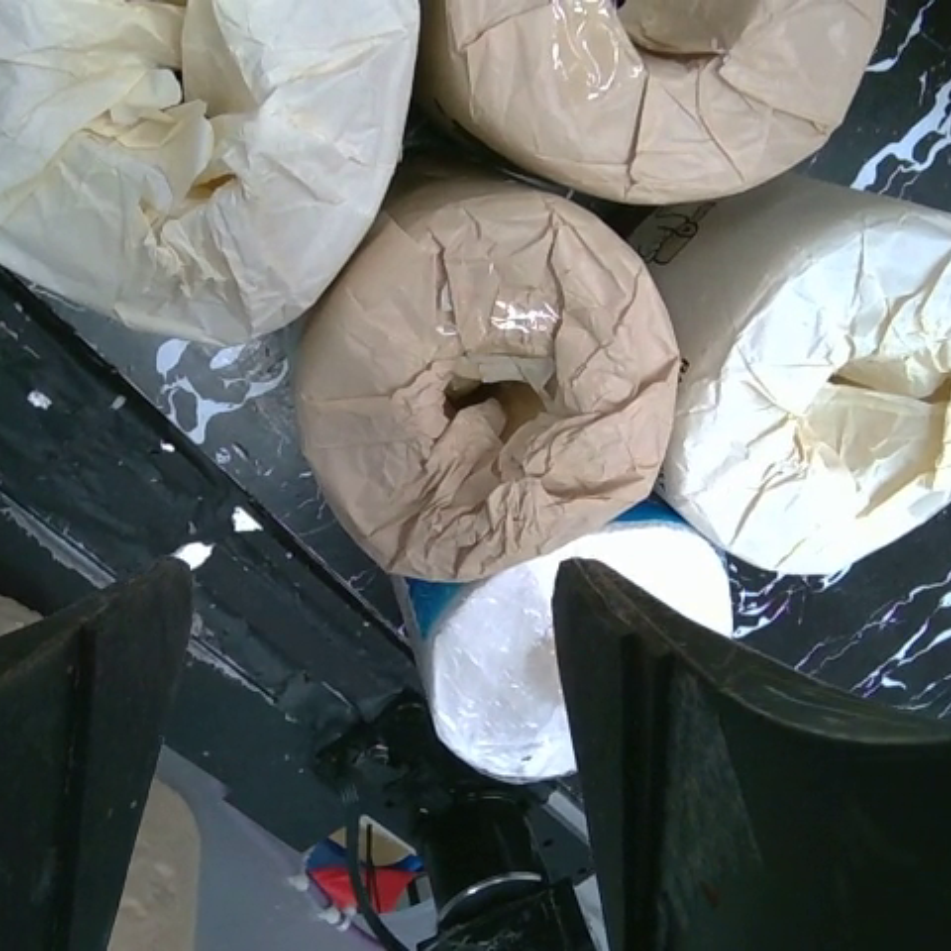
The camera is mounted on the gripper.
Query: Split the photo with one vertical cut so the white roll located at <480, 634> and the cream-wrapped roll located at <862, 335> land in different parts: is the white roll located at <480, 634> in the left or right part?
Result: left
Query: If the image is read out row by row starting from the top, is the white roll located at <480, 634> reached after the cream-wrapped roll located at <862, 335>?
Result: yes
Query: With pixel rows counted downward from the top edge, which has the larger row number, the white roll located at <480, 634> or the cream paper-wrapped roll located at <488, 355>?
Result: the white roll
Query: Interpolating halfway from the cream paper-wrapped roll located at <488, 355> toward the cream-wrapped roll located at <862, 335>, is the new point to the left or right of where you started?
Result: right
